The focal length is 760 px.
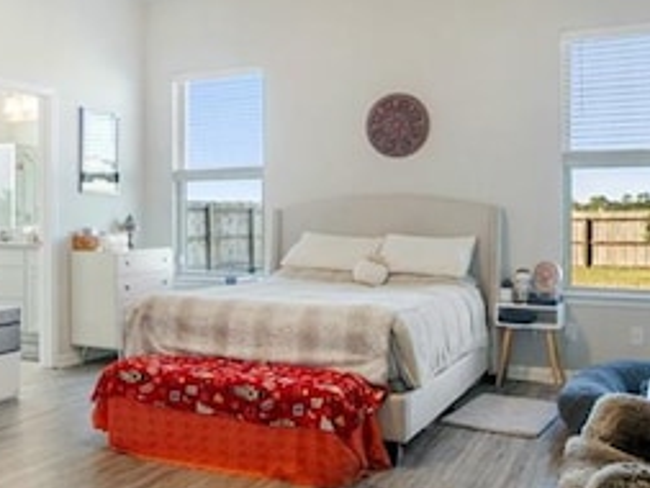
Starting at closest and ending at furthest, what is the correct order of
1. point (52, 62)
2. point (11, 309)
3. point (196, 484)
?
point (196, 484)
point (11, 309)
point (52, 62)

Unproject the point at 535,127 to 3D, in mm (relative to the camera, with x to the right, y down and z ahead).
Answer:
(1453, -832, 5493)

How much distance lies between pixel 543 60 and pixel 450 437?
9.15ft

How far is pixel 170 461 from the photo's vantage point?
367cm

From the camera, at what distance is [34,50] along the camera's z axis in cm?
547

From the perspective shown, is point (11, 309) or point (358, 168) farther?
point (358, 168)

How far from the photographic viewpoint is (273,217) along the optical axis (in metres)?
6.23

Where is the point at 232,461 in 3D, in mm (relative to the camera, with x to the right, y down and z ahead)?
(-449, 1011, 3555)

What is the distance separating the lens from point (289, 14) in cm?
622

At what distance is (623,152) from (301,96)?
2.44 meters

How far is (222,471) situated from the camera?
3.56 metres

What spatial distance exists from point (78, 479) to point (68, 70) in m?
3.58

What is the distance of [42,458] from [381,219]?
312 centimetres

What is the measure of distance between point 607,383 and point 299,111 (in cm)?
331

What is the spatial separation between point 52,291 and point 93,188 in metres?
0.97

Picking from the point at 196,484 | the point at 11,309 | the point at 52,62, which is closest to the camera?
the point at 196,484

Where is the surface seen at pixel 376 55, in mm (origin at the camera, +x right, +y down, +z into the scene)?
(375, -1484, 5945)

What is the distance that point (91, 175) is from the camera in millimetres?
6128

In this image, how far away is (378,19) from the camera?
19.4 feet

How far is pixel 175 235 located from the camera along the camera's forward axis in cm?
679

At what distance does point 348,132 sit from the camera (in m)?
6.07

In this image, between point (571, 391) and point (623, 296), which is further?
point (623, 296)

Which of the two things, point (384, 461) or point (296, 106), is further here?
point (296, 106)
